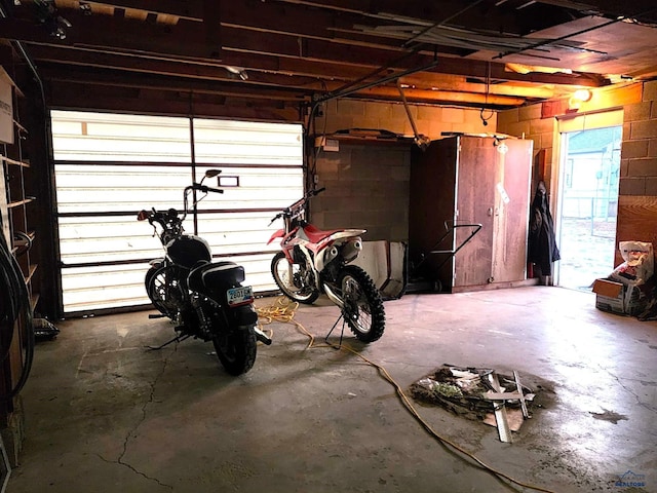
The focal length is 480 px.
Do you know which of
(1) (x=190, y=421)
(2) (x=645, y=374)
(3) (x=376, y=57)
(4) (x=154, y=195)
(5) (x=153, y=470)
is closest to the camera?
(5) (x=153, y=470)

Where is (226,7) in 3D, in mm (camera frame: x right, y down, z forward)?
(-698, -1632, 3271)

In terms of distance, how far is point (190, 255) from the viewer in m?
3.67

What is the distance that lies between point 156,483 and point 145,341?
216 cm

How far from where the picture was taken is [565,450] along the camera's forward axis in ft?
7.59

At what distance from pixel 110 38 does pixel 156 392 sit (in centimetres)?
220

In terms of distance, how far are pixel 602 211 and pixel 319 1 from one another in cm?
1077

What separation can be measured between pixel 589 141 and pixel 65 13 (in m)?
10.7

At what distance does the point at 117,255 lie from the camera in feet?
16.8

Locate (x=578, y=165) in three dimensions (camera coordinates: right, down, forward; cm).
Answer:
(578, -186, 1106)

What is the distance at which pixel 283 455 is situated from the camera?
2289 mm

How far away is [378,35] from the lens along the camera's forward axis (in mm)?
3525

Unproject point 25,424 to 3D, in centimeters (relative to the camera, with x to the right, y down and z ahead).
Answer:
(-163, 96, 258)

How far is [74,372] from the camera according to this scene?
337 cm

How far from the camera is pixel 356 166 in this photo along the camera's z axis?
6.28 metres

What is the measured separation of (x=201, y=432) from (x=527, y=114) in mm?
5918

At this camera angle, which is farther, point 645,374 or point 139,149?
point 139,149

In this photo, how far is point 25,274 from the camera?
4.04m

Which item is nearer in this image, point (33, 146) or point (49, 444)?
point (49, 444)

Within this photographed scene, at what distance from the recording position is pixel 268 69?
4613 mm

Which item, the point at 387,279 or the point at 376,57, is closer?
the point at 376,57

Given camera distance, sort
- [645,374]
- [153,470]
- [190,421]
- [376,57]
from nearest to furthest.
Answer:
[153,470] → [190,421] → [645,374] → [376,57]

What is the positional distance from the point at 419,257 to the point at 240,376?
3623 millimetres
